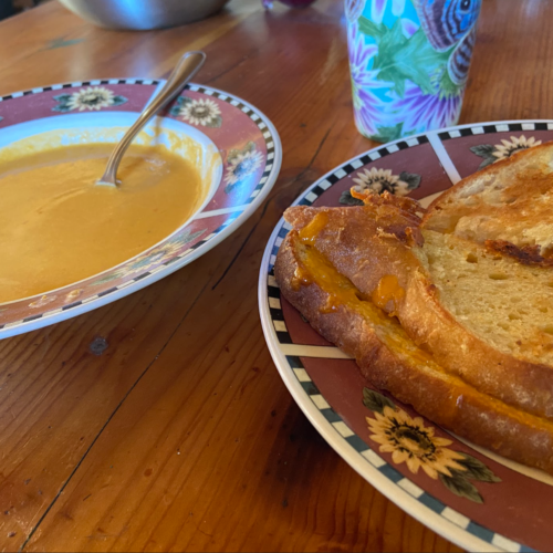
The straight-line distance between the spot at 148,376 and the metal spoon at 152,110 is 208 mm.
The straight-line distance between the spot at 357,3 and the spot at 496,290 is 188 mm.
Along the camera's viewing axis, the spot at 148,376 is 338 mm out.
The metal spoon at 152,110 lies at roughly 474 mm from the camera.
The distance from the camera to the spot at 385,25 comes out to 411 mm.
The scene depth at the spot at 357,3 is 413 mm.
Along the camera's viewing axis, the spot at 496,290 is 336 mm out.
